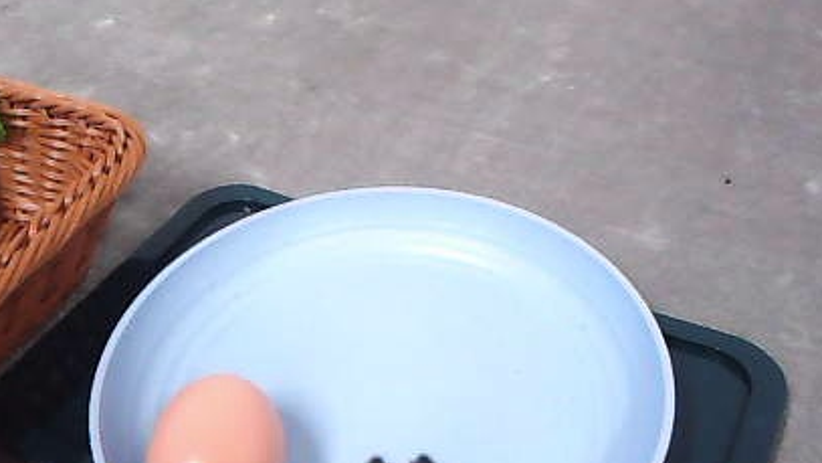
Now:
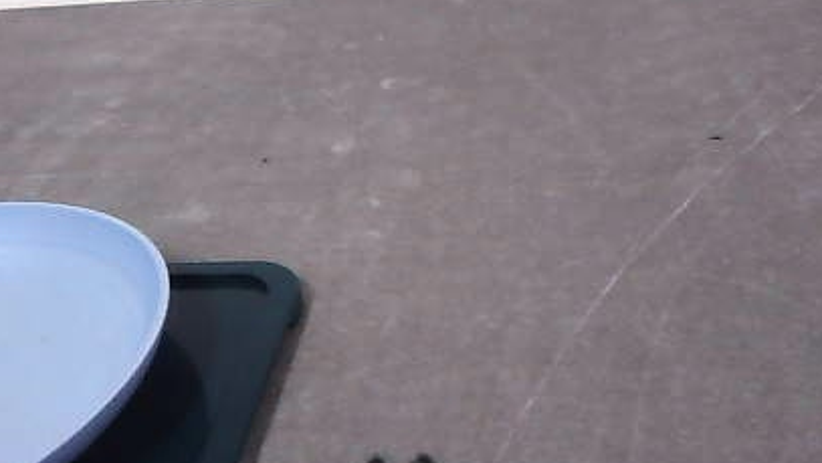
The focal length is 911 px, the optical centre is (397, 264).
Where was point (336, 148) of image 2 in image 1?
[811, 186]
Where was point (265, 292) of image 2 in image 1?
[746, 383]
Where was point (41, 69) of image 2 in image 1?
out of view
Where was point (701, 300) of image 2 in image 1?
out of view
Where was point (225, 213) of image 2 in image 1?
[686, 245]
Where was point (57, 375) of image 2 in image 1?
[534, 422]
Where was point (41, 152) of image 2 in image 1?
[486, 104]
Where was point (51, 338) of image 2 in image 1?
[525, 373]
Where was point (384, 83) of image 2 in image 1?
out of view
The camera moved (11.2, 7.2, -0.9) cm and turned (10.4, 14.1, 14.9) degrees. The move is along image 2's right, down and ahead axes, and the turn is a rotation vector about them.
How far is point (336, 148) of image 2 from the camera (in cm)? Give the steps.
Same point in image 1: (811, 186)
Lens distortion: small
Without the rotation = (811, 186) rotated by (-10.4, -14.1, -14.9) degrees = (553, 282)
Parallax in x = 553 − 336 = 217 px
Pixels from centre = 553 − 397 = 156 px
Depth = (focal length × move right − pixels from centre × move ahead) ÷ parallax = (911 × 11.2 − 156 × (-0.9)) ÷ 217 = (10203.2 − (-140.4)) ÷ 217 = 10343.6 ÷ 217 = 47.7 cm
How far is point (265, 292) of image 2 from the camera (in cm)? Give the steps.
Same point in image 1: (746, 383)
Lens distortion: small
Without the rotation = (746, 383) rotated by (-10.4, -14.1, -14.9) degrees = (554, 479)
Parallax in x = 554 − 265 = 289 px
Pixels from centre = 554 − 397 = 157 px
Depth = (focal length × move right − pixels from centre × move ahead) ÷ parallax = (911 × 11.2 − 157 × (-0.9)) ÷ 289 = (10203.2 − (-141.3)) ÷ 289 = 10344.5 ÷ 289 = 35.8 cm
